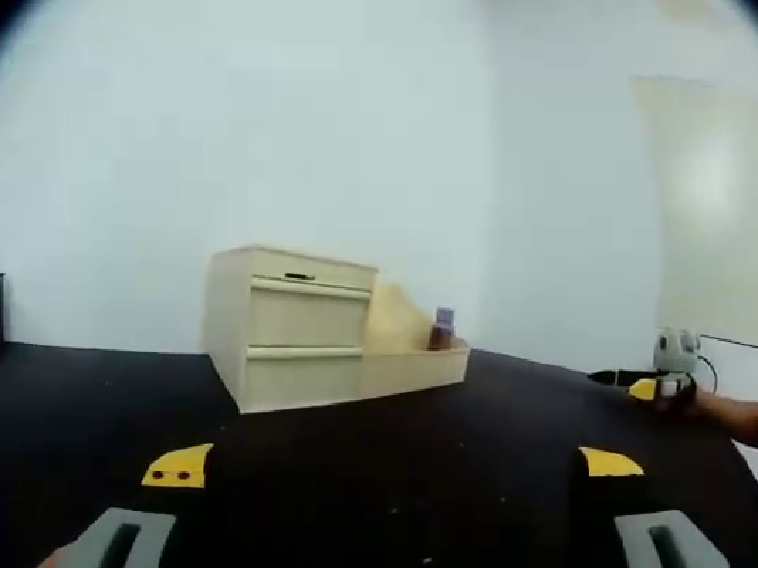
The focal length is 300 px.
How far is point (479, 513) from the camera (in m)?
0.14
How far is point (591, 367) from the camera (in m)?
0.62
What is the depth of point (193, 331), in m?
0.37
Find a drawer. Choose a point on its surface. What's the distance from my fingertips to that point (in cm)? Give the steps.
Where the fingertips would meet: at (384, 434), depth ≈ 12.4 cm
Drawer: at (291, 314), depth ≈ 25.9 cm
Ahead = object depth - fingertip depth = 25.9 - 12.4 = 13.5 cm
Right of the fingertips ≈ -8.6 cm
Down from the fingertips ≈ -5.4 cm
Straight-line distance = sqrt(ahead^2 + right^2 + down^2) = sqrt(13.5^2 + (-8.6)^2 + (-5.4)^2) = 16.9 cm
